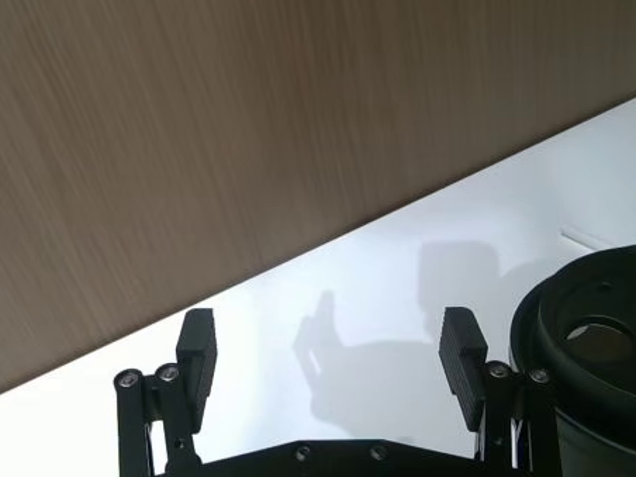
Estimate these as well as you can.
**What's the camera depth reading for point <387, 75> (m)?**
0.404 m

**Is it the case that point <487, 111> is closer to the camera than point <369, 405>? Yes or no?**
no

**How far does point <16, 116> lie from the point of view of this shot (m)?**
0.301 m

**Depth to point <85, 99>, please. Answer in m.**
0.314 m

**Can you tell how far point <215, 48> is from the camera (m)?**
0.338 m

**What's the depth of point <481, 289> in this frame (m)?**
0.354 m

